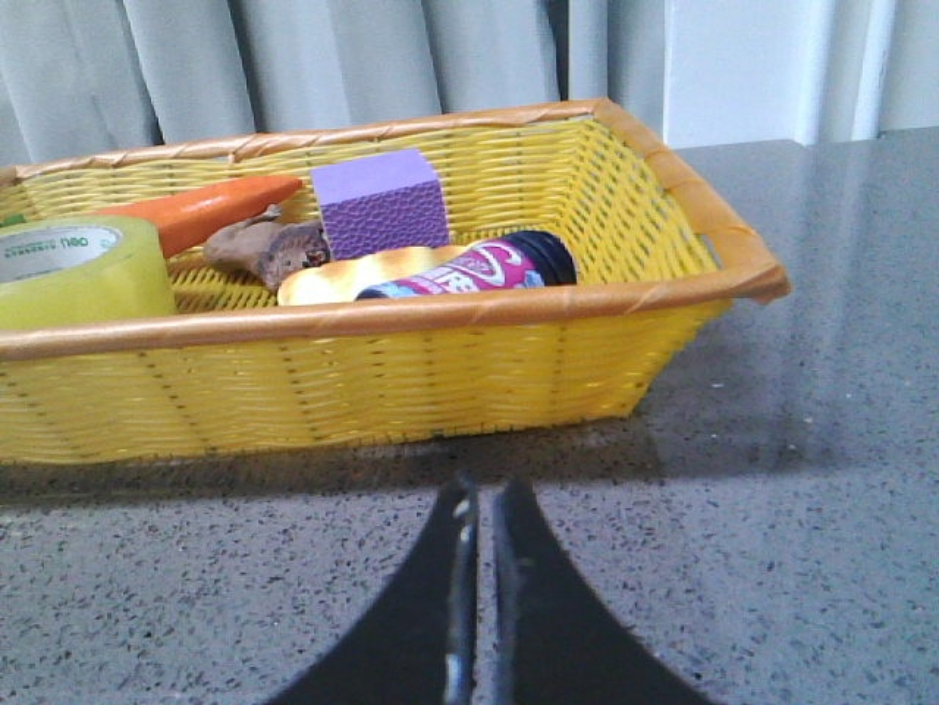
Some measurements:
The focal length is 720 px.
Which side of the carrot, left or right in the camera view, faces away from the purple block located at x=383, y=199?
Left.

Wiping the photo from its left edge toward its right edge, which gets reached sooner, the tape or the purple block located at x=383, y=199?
The tape.

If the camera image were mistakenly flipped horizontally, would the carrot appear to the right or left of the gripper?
Right.

